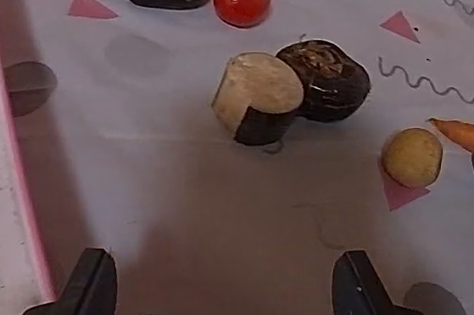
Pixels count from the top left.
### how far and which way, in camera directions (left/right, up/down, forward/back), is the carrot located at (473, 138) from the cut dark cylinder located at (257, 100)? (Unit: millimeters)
right 106 mm, then down 16 mm, then forward 31 mm

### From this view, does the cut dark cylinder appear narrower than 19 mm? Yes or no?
no

